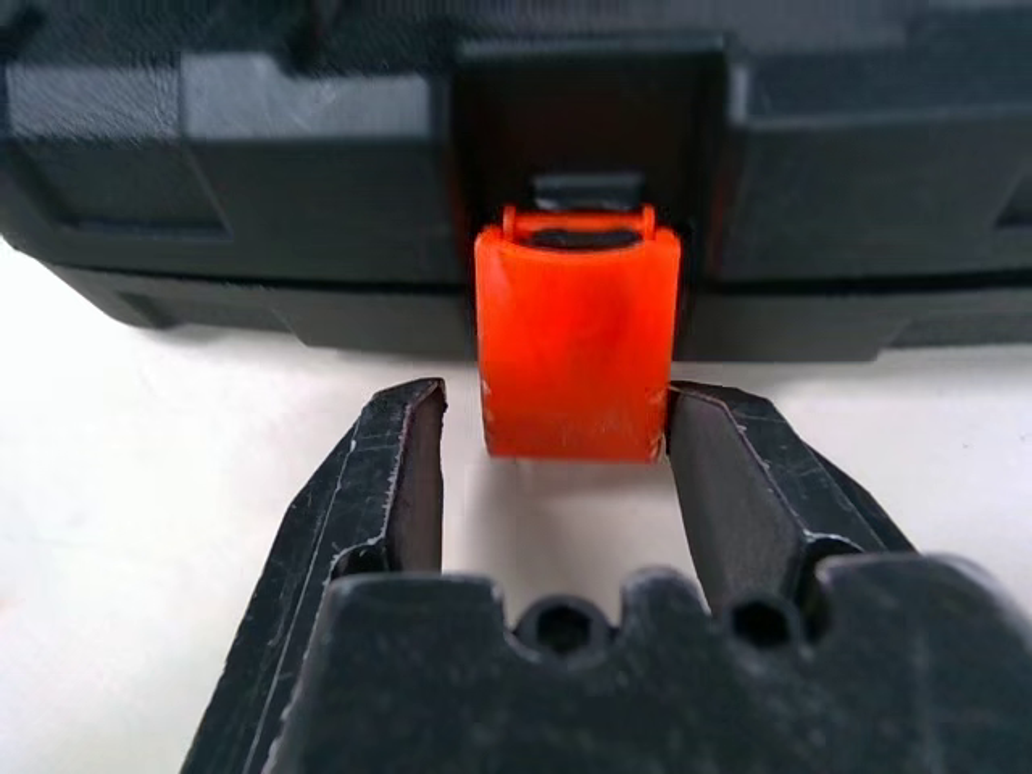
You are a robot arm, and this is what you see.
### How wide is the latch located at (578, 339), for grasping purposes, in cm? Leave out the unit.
2.8

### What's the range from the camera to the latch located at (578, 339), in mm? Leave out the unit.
92

